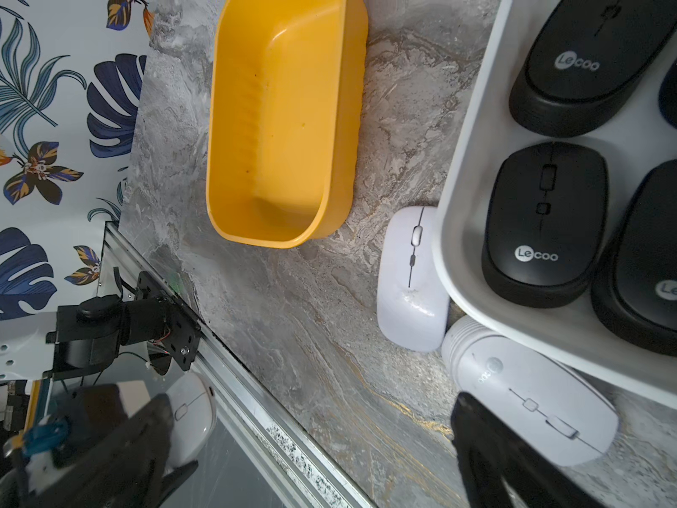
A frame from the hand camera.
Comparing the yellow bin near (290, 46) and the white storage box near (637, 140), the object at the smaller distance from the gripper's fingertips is the white storage box.
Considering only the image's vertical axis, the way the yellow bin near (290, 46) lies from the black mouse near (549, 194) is up.
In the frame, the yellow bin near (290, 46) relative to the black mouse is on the left.
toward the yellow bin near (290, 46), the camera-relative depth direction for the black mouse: farther
